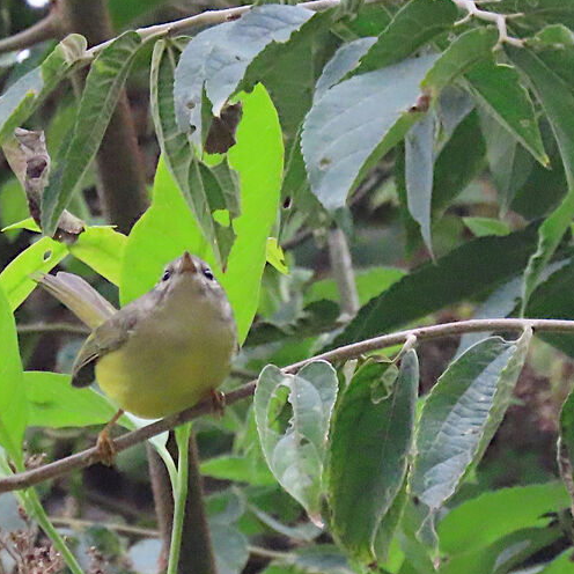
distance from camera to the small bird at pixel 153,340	63 cm
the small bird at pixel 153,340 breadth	6 cm
